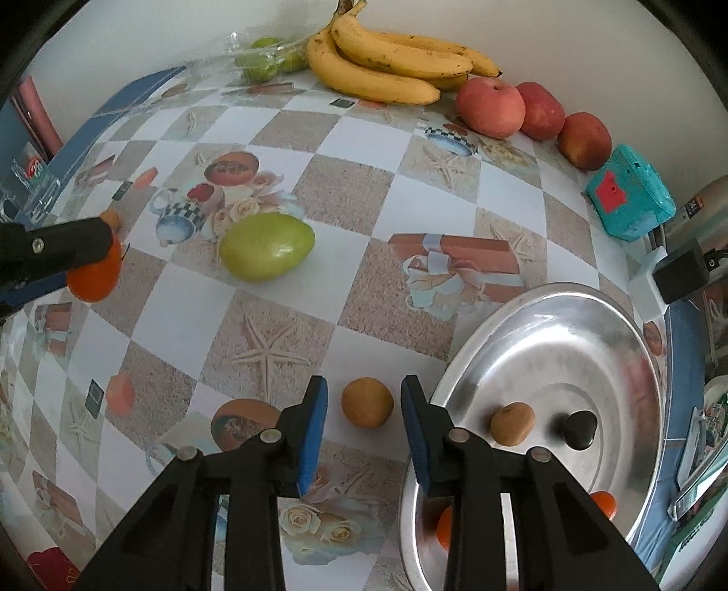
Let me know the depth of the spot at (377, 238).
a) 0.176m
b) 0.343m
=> a
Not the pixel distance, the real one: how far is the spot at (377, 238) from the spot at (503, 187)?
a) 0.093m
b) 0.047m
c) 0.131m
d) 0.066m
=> c
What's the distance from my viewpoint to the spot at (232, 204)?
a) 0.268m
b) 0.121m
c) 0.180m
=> c
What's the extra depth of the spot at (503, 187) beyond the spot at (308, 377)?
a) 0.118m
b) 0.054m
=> b
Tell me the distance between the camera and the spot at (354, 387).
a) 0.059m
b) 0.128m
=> b
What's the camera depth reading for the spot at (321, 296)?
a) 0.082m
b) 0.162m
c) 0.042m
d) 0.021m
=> b
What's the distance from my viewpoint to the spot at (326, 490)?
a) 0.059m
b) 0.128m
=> b
